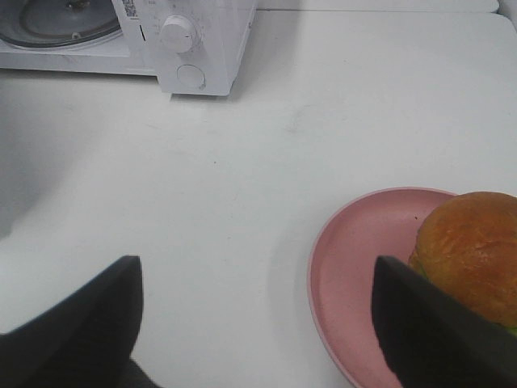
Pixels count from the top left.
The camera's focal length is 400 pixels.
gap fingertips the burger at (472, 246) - 0.216m
